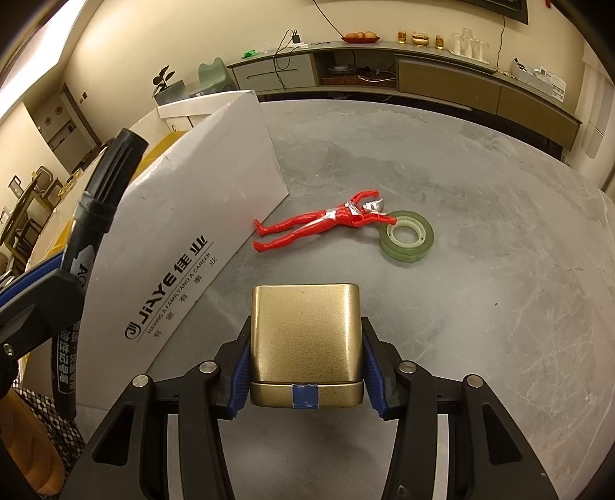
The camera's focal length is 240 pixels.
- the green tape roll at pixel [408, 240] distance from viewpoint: 188 millimeters
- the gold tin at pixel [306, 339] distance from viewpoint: 88 millimeters
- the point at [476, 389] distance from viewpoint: 56 millimeters
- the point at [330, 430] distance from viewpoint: 125 millimeters
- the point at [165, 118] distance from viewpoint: 249 millimeters
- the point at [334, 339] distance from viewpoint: 87 millimeters
